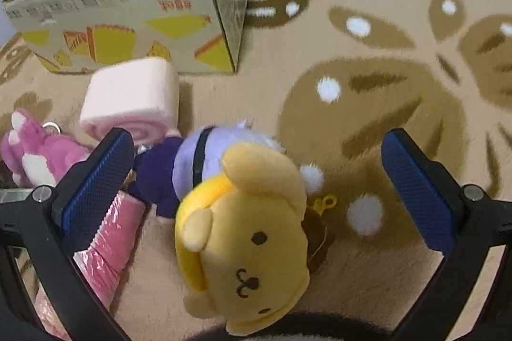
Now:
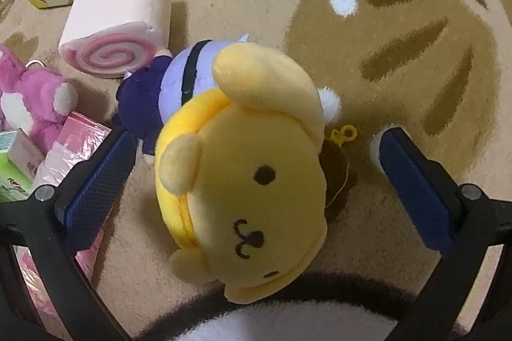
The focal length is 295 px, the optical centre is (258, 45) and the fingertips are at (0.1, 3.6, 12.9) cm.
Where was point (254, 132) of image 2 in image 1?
[251, 208]
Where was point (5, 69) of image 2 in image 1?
[29, 134]
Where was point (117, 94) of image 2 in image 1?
[134, 166]
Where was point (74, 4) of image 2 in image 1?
[92, 80]
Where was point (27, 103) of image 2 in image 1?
[50, 166]
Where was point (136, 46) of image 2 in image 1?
[150, 126]
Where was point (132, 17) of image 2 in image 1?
[147, 103]
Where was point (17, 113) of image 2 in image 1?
[40, 172]
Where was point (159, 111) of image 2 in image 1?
[172, 184]
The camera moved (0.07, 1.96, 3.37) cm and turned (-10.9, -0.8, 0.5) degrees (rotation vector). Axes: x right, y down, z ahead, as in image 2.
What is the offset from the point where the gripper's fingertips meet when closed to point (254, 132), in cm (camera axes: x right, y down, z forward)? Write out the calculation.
Same point in image 1: (251, 208)
Lens distortion: too large to triangulate
Depth by eye: about 9.0 cm
Right of the camera = (x - centre x) * depth / focal length = (254 - 258) * 9.0 / 295 = -0.1 cm
Down from the camera = (y - centre y) * depth / focal length = (132 - 45) * 9.0 / 295 = 2.7 cm
Offset = (right, down, depth) - fingertips = (-0.1, 2.7, 9.0) - (0.1, 3.6, 12.9) = (-0.2, -0.9, -3.9) cm
Would the fingertips close on that exact spot? no
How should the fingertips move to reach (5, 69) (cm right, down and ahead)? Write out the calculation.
Same point in image 1: (29, 134)
Lens distortion: too large to triangulate
Depth by eye: about 14.7 cm
Right of the camera: about -17.4 cm
Down from the camera: about 1.7 cm
Offset = (right, down, depth) - fingertips = (-17.4, 1.7, 14.7) - (0.1, 3.6, 12.9) = (-17.5, -1.9, 1.8) cm
Would the fingertips close on that exact spot? no
